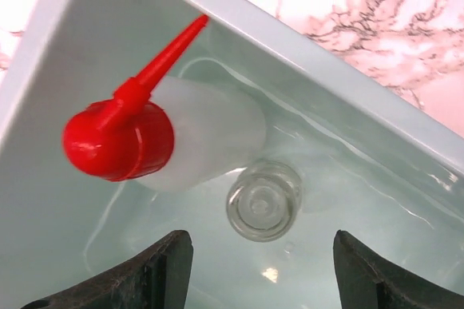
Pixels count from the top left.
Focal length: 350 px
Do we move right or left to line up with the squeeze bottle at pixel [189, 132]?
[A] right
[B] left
[B]

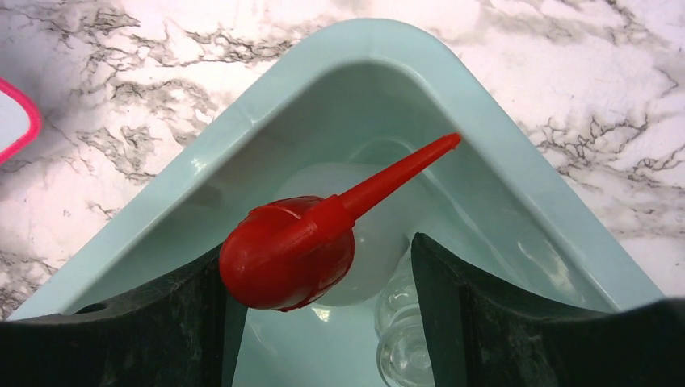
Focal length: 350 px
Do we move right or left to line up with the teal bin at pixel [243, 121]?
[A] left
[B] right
[A]

